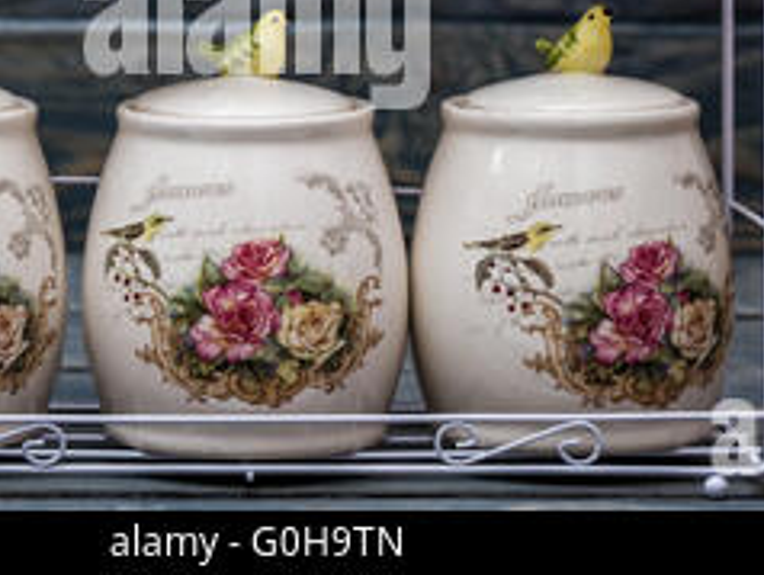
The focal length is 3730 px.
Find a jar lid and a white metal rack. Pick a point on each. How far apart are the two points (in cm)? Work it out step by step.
Jar lid: at (576, 101), depth: about 118.0 cm
White metal rack: at (81, 422), depth: about 119.1 cm
Gap in the image plane: about 18.7 cm
Depth gap = 119.1 - 118.0 = 1.1 cm
Distance = sqrt(gap in the image plane^2 + depth gap^2) = sqrt(18.7^2 + 1.1^2) = 18.7 cm
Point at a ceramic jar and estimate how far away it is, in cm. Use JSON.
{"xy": [573, 258], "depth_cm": 116.7}
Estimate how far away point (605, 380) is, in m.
1.18
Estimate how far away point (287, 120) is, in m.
1.16
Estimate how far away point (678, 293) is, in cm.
117.4
